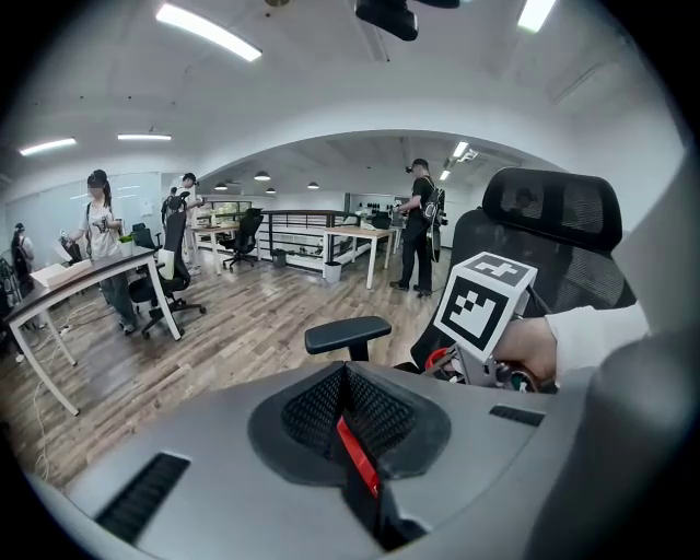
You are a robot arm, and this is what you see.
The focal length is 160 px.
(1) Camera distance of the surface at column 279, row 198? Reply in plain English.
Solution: The z-distance from the camera to the surface at column 279, row 198 is 537.0 centimeters.
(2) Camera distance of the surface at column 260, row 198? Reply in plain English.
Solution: The z-distance from the camera to the surface at column 260, row 198 is 549.2 centimeters.
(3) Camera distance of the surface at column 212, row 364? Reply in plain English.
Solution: The z-distance from the camera to the surface at column 212, row 364 is 87.5 centimeters.
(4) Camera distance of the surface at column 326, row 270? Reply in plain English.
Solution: The z-distance from the camera to the surface at column 326, row 270 is 231.5 centimeters.
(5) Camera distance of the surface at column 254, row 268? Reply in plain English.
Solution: The z-distance from the camera to the surface at column 254, row 268 is 268.0 centimeters.
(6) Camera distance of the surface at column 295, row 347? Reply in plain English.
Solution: The z-distance from the camera to the surface at column 295, row 347 is 115.6 centimeters.
